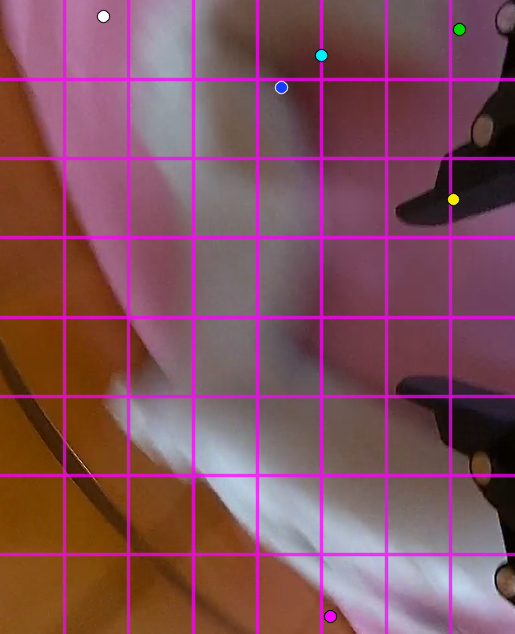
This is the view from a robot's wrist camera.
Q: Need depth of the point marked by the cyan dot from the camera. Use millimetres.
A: 130 mm
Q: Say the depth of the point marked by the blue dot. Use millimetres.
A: 152 mm
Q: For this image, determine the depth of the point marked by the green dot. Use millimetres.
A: 90 mm
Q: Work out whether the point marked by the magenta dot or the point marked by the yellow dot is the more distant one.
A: the point marked by the magenta dot
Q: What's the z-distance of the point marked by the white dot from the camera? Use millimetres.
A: 214 mm
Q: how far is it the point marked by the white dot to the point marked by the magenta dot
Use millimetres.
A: 869 mm
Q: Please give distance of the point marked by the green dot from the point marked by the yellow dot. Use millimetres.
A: 65 mm
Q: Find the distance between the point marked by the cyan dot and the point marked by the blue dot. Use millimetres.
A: 26 mm
